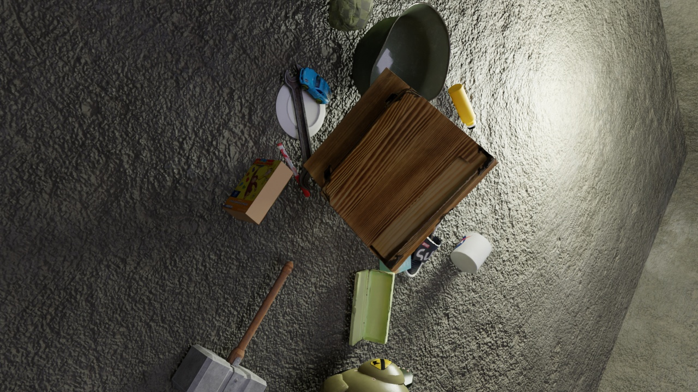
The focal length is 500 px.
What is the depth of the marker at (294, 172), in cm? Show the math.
Opposite edges: (278, 143), (308, 196)
Actual size across the view ≈ 13.5 cm
Size in pixels = √((308 − 278)² + (196 − 143)²) = 61 px
Depth = focal length × actual size / size in pixels = 500 × 13.5 / 61 = 110.7 cm
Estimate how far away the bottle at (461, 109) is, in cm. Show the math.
Opposite edges: (453, 84), (473, 128)
Actual size across the view ≈ 14.0 cm
Size in pixels = √((473 − 453)² + (128 − 84)²) = 48 px
Depth = focal length × actual size / size in pixels = 500 × 14.0 / 48 = 145.8 cm
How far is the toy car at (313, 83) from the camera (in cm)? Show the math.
Opposite edges: (300, 69), (329, 100)
Actual size across the view ≈ 9.2 cm
Size in pixels = √((329 − 300)² + (100 − 69)²) = 42 px
Depth = focal length × actual size / size in pixels = 500 × 9.2 / 42 = 109.5 cm
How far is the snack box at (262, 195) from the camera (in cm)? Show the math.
Opposite edges: (278, 160), (238, 219)
Actual size across the view ≈ 14.3 cm
Size in pixels = √((278 − 238)² + (219 − 160)²) = 71 px
Depth = focal length × actual size / size in pixels = 500 × 14.3 / 71 = 100.7 cm
